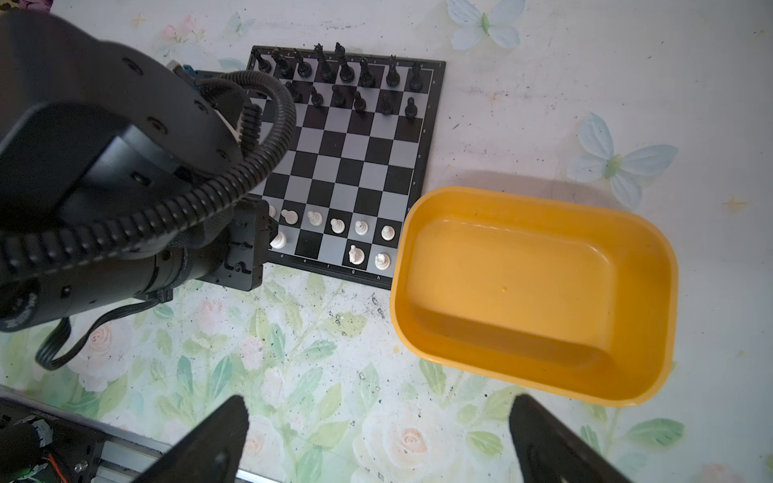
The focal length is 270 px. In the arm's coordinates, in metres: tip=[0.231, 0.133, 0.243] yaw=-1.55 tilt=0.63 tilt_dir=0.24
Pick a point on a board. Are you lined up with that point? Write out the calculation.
Board: at (350, 170)
Going straight down, the gripper lands at: (404, 337)
Error right in the image ≈ -0.069 m
Error up in the image ≈ 0.188 m
Image right, in the arm's axes = (cos(yaw), sin(yaw)) = (cos(-1.55), sin(-1.55)) = (0.021, -1.000)
Image up, in the arm's axes = (-sin(yaw), cos(yaw)) = (1.000, 0.021)
Move = error right * image right + error up * image up = -0.069 * (0.021, -1.000) + 0.188 * (1.000, 0.021) = (0.187, 0.073) m
Goal = tip + move = (0.231, 0.133) + (0.187, 0.073) = (0.418, 0.206) m
Length of the move = sqrt(0.187^2 + 0.073^2) = 0.201 m
Lined up (within 0.02 m)? 0.201 >= 0.02, so no
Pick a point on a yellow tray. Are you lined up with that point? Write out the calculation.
Yellow tray: at (535, 287)
Going straight down, the gripper lands at: (404, 337)
Error right in the image ≈ 0.147 m
Error up in the image ≈ 0.046 m
Image right, in the arm's axes = (cos(yaw), sin(yaw)) = (cos(-1.55), sin(-1.55)) = (0.021, -1.000)
Image up, in the arm's axes = (-sin(yaw), cos(yaw)) = (1.000, 0.021)
Move = error right * image right + error up * image up = 0.147 * (0.021, -1.000) + 0.046 * (1.000, 0.021) = (0.049, -0.146) m
Goal = tip + move = (0.231, 0.133) + (0.049, -0.146) = (0.280, -0.013) m
Length of the move = sqrt(0.049^2 + (-0.146)^2) = 0.154 m
Lined up (within 0.02 m)? 0.154 >= 0.02, so no
